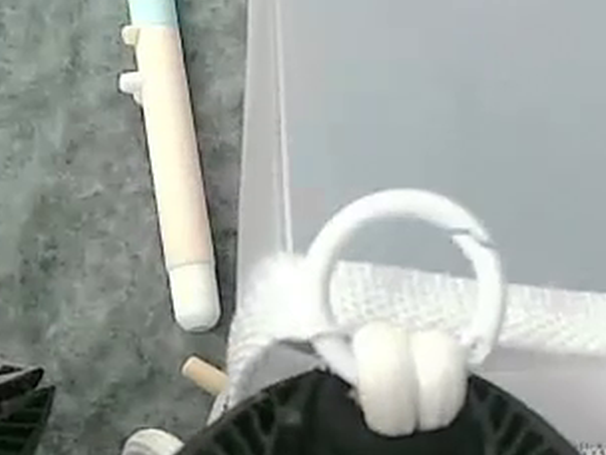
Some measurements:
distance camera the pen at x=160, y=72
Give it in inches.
about 11.1 inches
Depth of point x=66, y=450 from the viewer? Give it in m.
about 0.258 meters
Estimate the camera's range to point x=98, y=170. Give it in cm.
about 27.9 centimeters
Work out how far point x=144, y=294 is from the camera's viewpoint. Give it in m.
about 0.269 meters
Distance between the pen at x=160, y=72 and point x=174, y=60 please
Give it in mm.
about 6 millimeters
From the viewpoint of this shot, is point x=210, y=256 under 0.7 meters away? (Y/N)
Y
